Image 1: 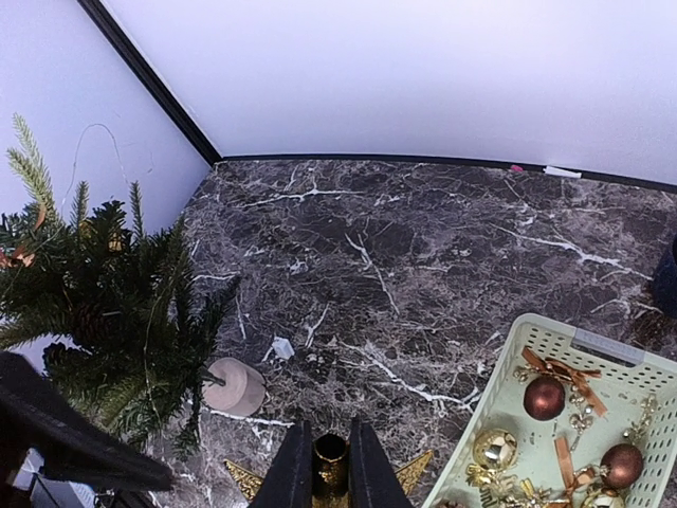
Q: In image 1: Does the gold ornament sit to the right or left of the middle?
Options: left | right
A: right
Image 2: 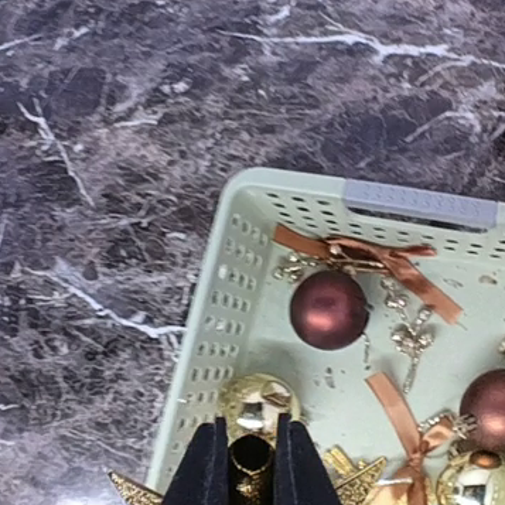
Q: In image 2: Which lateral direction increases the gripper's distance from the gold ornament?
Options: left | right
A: right
